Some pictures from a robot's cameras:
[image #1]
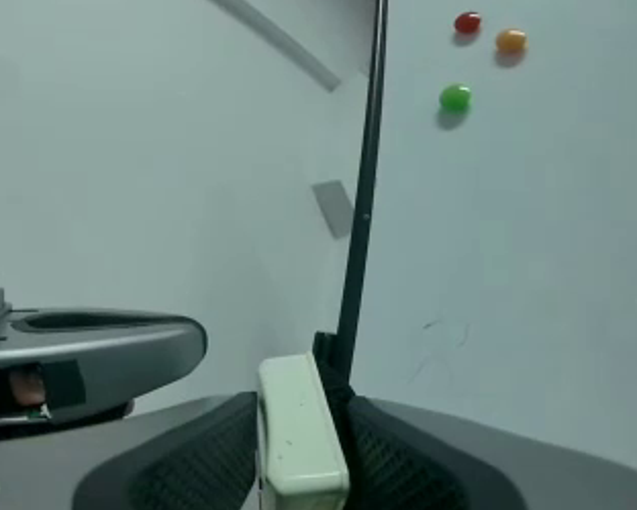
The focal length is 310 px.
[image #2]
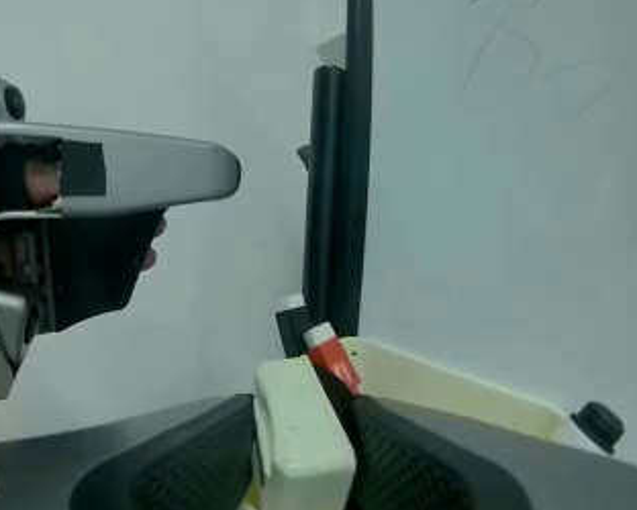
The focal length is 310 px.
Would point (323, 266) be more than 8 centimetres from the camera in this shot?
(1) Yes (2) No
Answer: 1
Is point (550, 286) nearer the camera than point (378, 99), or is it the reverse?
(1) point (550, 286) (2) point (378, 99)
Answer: 1
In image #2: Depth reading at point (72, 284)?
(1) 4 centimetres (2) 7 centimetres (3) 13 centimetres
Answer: 3
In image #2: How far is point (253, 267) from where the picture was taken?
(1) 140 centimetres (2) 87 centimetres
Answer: 2
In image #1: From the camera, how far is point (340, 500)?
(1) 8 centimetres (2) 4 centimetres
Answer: 1
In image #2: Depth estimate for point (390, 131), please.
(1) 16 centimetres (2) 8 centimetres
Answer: 1
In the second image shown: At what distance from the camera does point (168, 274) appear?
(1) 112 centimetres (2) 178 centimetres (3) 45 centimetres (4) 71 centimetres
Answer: 4
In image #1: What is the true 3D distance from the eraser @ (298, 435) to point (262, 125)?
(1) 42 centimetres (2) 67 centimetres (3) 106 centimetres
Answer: 3
